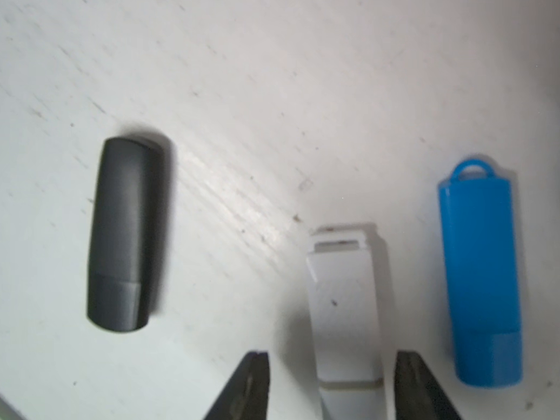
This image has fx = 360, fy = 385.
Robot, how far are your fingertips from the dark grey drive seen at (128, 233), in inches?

2.5 inches

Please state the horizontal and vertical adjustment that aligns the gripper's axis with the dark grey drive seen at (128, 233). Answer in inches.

left 2.1 inches, up 1.1 inches

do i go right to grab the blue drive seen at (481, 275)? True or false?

true

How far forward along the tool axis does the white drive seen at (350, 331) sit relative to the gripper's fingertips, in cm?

0.6 centimetres

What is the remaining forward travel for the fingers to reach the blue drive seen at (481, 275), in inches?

0.3 inches

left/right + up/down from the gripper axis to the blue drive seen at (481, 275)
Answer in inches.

right 1.5 inches, up 1.0 inches

